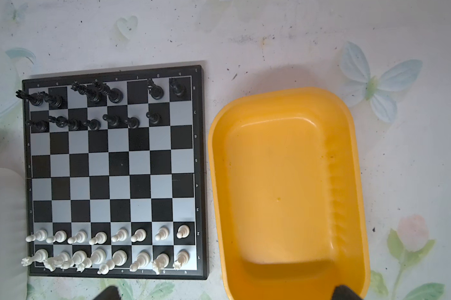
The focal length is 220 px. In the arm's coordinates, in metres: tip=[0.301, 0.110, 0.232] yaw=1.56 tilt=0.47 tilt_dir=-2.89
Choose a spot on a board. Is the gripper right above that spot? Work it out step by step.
Board: at (113, 178)
Going straight down, the gripper lands at: (243, 209)
Gap right in the image ~ -0.190 m
Gap up in the image ~ 0.041 m
Image right, in the arm's axes = (cos(yaw), sin(yaw)) = (cos(1.56), sin(1.56)) = (0.011, 1.000)
Image up, in the arm's axes = (-sin(yaw), cos(yaw)) = (-1.000, 0.011)
Move = gap right * image right + gap up * image up = -0.190 * (0.011, 1.000) + 0.041 * (-1.000, 0.011) = (-0.043, -0.190) m
Goal = tip + move = (0.301, 0.110) + (-0.043, -0.190) = (0.258, -0.080) m
Length of the move = sqrt((-0.043)**2 + (-0.190)**2) = 0.195 m
Lined up (within 0.02 m)? 0.195 >= 0.02, so no
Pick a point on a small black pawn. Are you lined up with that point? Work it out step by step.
Small black pawn: at (155, 91)
Going straight down, the gripper lands at: (243, 209)
Gap right in the image ~ -0.118 m
Gap up in the image ~ 0.152 m
Image right, in the arm's axes = (cos(yaw), sin(yaw)) = (cos(1.56), sin(1.56)) = (0.011, 1.000)
Image up, in the arm's axes = (-sin(yaw), cos(yaw)) = (-1.000, 0.011)
Move = gap right * image right + gap up * image up = -0.118 * (0.011, 1.000) + 0.152 * (-1.000, 0.011) = (-0.153, -0.116) m
Goal = tip + move = (0.301, 0.110) + (-0.153, -0.116) = (0.148, -0.006) m
Length of the move = sqrt((-0.153)**2 + (-0.116)**2) = 0.192 m
Lined up (within 0.02 m)? 0.192 >= 0.02, so no
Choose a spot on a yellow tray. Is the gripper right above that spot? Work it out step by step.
Yellow tray: at (282, 139)
Going straight down, the gripper lands at: (243, 209)
Gap right in the image ~ 0.054 m
Gap up in the image ~ 0.093 m
Image right, in the arm's axes = (cos(yaw), sin(yaw)) = (cos(1.56), sin(1.56)) = (0.011, 1.000)
Image up, in the arm's axes = (-sin(yaw), cos(yaw)) = (-1.000, 0.011)
Move = gap right * image right + gap up * image up = 0.054 * (0.011, 1.000) + 0.093 * (-1.000, 0.011) = (-0.092, 0.055) m
Goal = tip + move = (0.301, 0.110) + (-0.092, 0.055) = (0.209, 0.165) m
Length of the move = sqrt((-0.092)**2 + 0.055**2) = 0.107 m
Lined up (within 0.02 m)? 0.107 >= 0.02, so no
